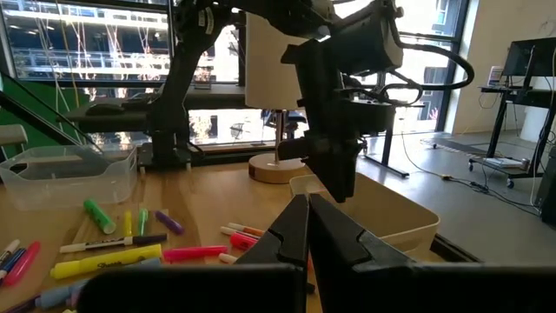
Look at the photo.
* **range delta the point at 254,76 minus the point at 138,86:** -8.3 feet
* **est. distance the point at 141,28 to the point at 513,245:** 12.6 feet
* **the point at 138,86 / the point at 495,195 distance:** 12.6 feet
